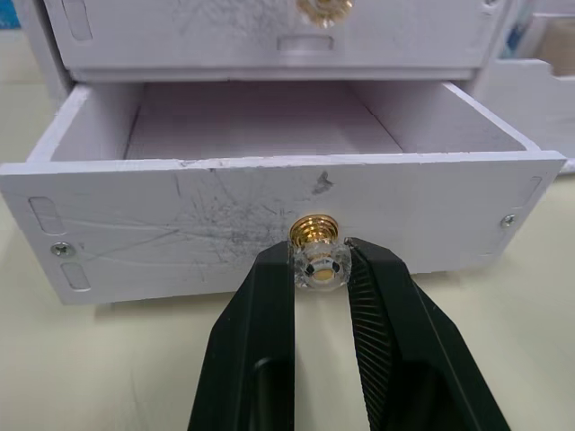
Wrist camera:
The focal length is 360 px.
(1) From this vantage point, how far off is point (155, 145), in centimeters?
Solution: roughly 15.9 cm
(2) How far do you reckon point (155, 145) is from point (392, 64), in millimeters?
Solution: roughly 104 mm
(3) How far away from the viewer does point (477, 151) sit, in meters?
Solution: roughly 0.128 m
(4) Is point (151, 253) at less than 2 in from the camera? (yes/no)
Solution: no
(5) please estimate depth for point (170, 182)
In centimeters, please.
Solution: roughly 8.5 cm
